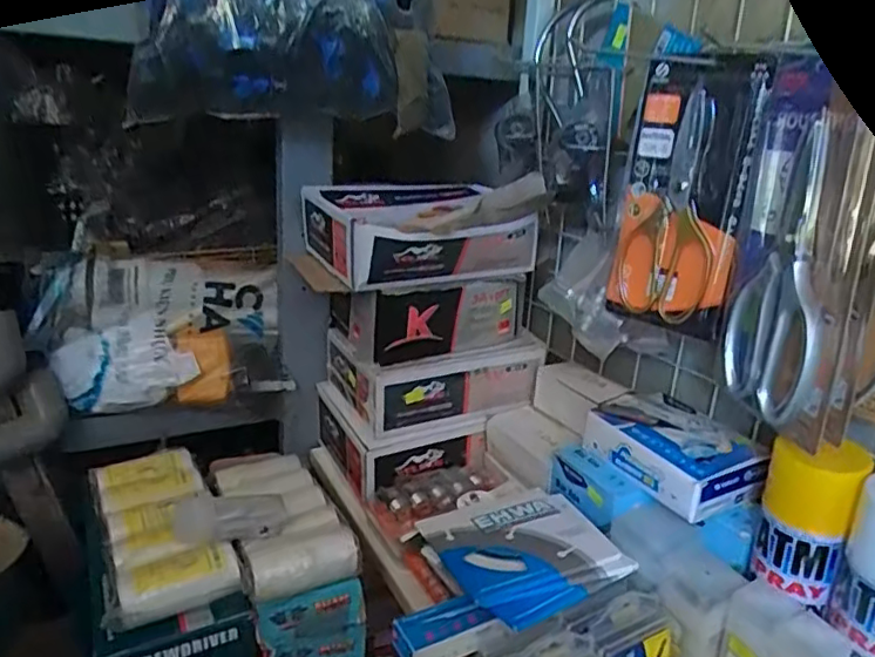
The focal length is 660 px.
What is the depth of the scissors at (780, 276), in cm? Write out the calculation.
Edge pixels: (817, 118), (778, 427)
Physical size parallel to the image plane ~ 21.5 cm
Size in the image = sqrt((817 - 778)**2 + (427 - 118)**2) = 311 px
Distance from the camera = focal length * physical size / size in the image = 660 * 21.5 / 311 = 45.6 cm
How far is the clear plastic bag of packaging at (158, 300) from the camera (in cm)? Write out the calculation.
Edge pixels: (25, 339), (278, 310)
Physical size parallel to the image plane ~ 30.6 cm
Size in the image = sqrt((278 - 25)**2 + (339 - 310)**2) = 255 px
Distance from the camera = focal length * physical size / size in the image = 660 * 30.6 / 255 = 79.2 cm
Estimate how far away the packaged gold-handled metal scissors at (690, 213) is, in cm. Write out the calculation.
Edge pixels: (719, 51), (661, 326)
Physical size parallel to the image plane ~ 24.6 cm
Size in the image = sqrt((719 - 661)**2 + (326 - 51)**2) = 281 px
Distance from the camera = focal length * physical size / size in the image = 660 * 24.6 / 281 = 57.8 cm
